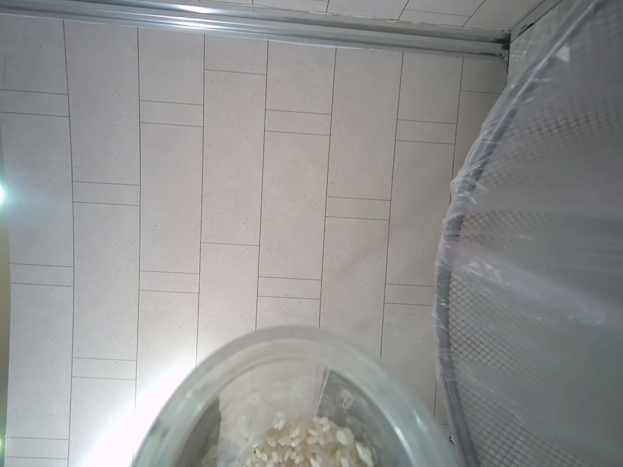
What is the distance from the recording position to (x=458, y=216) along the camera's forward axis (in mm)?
182

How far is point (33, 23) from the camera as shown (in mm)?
466

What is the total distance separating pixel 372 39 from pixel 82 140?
0.591 meters

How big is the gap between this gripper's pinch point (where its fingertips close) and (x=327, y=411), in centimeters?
14.5

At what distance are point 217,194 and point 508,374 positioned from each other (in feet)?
1.635

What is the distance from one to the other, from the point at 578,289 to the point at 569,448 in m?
0.079

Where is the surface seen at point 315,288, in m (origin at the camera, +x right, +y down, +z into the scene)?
(0.005, 0.109, 0.548)

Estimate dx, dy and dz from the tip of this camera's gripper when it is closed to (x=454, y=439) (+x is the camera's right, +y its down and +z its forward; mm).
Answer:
(97, 65, 74)

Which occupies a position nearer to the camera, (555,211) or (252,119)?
(555,211)

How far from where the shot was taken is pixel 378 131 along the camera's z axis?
0.560m

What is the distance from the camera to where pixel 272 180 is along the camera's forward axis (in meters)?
0.536

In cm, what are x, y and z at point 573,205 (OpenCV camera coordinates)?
(14.7, -1.4, 16.4)

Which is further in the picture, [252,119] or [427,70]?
[427,70]

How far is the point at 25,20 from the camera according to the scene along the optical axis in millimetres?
463

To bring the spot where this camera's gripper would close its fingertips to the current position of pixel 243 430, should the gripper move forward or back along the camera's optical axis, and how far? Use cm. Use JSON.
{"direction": "back", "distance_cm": 2.6}

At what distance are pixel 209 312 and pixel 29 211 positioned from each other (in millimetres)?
406

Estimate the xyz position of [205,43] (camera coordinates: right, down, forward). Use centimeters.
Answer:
(-21.0, -34.5, 51.1)

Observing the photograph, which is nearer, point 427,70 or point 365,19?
point 365,19

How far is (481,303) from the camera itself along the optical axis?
0.179 m

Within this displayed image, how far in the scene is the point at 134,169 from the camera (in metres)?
0.501

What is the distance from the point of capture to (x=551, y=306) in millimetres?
164

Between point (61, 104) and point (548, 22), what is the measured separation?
2.782 ft

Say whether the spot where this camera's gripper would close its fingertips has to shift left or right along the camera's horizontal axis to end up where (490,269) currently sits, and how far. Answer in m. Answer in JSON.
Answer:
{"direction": "right", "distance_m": 0.121}

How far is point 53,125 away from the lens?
1.569 ft

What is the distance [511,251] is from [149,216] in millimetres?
564
